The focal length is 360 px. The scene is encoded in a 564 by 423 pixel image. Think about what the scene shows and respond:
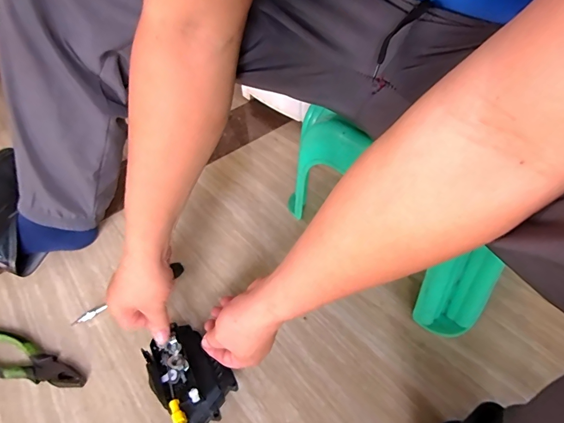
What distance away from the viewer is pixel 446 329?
0.499 metres

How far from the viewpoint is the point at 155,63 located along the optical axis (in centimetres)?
30.6

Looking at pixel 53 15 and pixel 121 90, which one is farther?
pixel 121 90

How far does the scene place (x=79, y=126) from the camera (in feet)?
1.501

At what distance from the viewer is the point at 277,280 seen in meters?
0.331

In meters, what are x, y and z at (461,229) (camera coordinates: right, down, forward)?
(0.099, 0.010, 0.201)

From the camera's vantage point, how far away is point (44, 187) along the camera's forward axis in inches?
20.07

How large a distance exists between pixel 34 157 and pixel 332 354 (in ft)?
1.572

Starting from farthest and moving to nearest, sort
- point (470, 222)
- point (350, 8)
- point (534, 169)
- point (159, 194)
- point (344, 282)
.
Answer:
point (159, 194) > point (350, 8) > point (344, 282) > point (470, 222) > point (534, 169)

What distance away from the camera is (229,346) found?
36.7 cm

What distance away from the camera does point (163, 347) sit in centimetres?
43.4

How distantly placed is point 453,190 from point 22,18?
1.493 ft

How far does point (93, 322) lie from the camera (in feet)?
1.772

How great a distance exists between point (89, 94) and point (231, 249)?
1.037 ft

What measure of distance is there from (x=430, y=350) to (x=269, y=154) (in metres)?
0.503

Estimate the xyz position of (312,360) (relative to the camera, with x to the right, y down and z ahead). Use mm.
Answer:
(40, 198, 481)

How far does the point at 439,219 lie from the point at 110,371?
0.480 metres

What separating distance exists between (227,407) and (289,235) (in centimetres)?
28.8

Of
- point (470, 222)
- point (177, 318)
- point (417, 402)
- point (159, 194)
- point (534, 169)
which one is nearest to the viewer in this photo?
point (534, 169)

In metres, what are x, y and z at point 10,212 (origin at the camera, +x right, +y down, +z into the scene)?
(-0.473, 0.002, 0.619)

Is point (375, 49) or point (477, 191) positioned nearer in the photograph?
point (477, 191)

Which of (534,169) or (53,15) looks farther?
(53,15)

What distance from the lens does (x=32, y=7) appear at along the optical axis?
36.9cm
